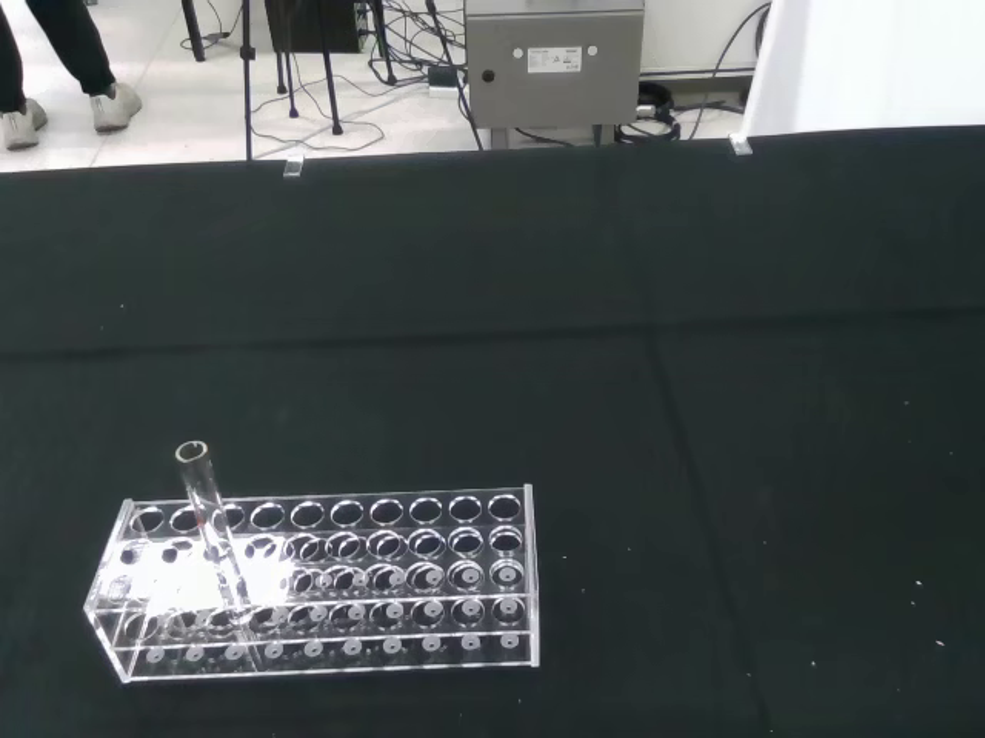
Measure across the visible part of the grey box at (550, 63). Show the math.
True size ≈ 41.1 cm
Edge pixels: (468, 63), (639, 63)
Apparent size = 639 - 468 = 171 px
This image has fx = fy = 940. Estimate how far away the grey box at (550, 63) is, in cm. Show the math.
Depth = focal length × true size / apparent size = 940 × 41.1 / 171 = 225.9 cm
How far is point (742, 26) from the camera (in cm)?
261.4
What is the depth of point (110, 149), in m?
2.67
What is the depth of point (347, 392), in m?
0.76
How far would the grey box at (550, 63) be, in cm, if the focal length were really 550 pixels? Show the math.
Depth = focal length × true size / apparent size = 550 × 41.1 / 171 = 132.2 cm
